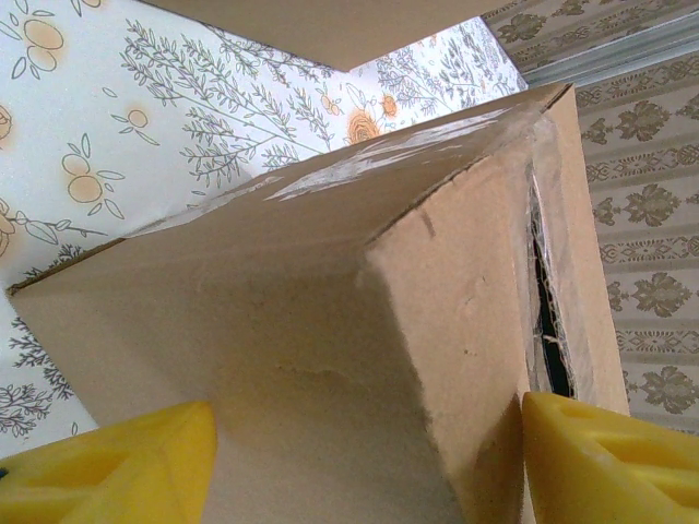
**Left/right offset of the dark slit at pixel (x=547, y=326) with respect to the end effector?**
Right 4.8 centimeters.

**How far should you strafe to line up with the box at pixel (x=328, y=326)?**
Left 0.5 centimeters.

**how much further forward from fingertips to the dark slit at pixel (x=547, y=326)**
Roughly 2.2 centimeters.

